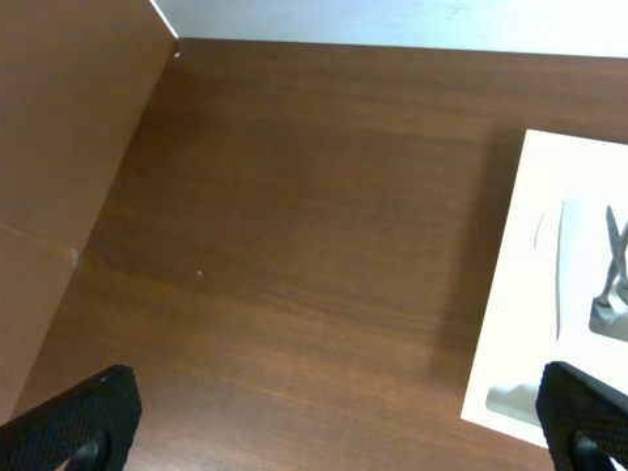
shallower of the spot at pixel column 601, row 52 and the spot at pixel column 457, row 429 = the spot at pixel column 457, row 429
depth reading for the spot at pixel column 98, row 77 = 63.7 cm
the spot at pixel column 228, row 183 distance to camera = 63.4 cm
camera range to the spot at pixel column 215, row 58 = 73.4 cm
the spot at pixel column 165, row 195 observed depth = 65.8 cm
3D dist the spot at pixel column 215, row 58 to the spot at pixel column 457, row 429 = 66.9 cm
